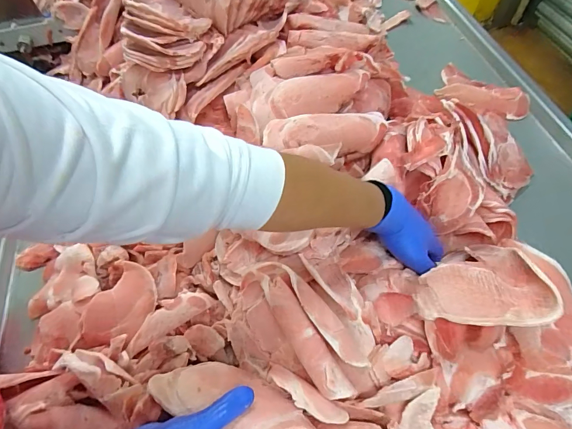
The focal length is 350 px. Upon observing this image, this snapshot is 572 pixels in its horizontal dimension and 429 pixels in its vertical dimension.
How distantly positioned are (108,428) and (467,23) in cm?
113.8

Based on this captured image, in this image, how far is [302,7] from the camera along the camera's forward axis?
2.360 ft

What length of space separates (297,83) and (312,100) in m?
0.044

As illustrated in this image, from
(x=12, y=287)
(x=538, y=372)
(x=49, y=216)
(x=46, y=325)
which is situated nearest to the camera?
(x=49, y=216)

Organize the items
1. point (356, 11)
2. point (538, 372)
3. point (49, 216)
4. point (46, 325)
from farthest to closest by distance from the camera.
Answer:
point (356, 11) > point (46, 325) > point (538, 372) > point (49, 216)

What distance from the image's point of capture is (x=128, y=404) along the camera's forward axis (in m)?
0.422

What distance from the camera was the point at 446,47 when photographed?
897 millimetres

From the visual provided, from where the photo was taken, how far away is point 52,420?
45.0 centimetres

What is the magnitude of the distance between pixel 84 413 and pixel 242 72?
62.1 centimetres

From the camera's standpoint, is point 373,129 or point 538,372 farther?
point 373,129

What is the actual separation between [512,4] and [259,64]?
2.179 metres

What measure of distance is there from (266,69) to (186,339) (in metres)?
0.489

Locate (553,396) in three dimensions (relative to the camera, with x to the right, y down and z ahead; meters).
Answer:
(0.318, 0.216, 0.426)

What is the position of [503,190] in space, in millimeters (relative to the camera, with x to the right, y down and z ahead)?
(389, -42, 639)

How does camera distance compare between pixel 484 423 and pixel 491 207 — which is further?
pixel 491 207

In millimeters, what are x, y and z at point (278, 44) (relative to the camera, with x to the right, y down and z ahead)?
(-14, -328, 674)

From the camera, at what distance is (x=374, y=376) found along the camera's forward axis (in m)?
0.448

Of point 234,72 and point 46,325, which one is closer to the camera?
point 46,325

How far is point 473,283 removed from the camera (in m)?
0.447

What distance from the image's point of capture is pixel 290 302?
0.430 metres

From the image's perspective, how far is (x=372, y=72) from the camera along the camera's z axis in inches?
26.02

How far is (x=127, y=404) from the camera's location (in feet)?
1.381

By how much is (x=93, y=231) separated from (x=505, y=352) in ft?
1.611
